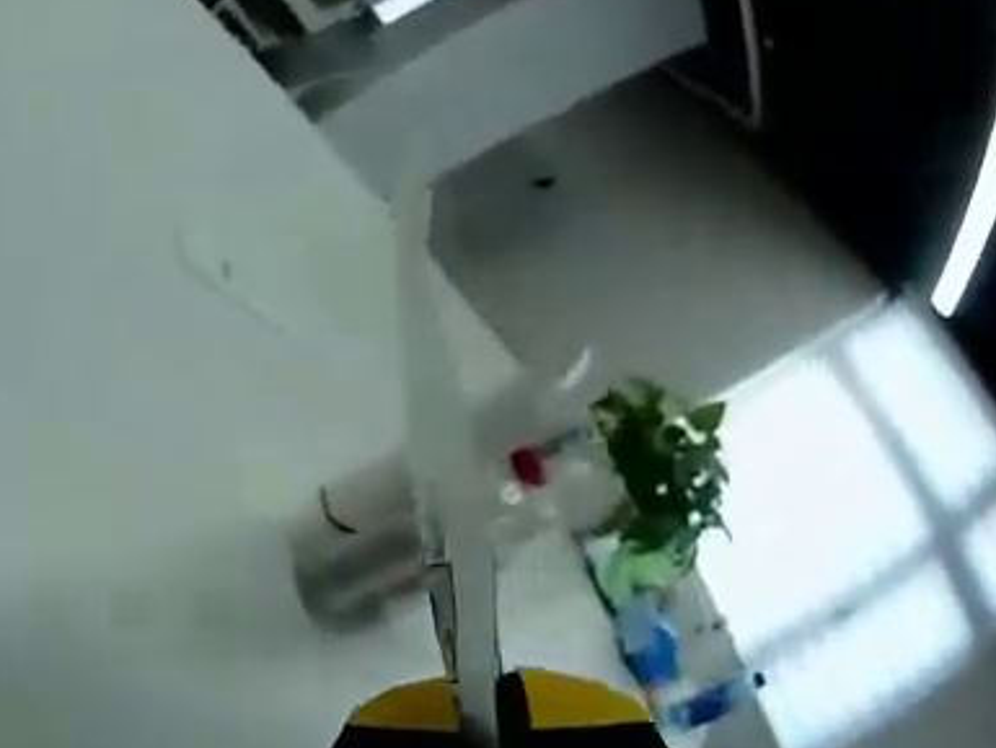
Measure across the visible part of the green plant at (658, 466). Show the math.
Actual size ~ 34.9 cm
Endpoints: (656, 383), (662, 551)
Size in pixels = sqrt((662 - 656)**2 + (551 - 383)**2) = 168 px
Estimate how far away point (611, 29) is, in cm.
225.9
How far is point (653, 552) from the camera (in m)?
1.13
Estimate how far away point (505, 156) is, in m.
3.33
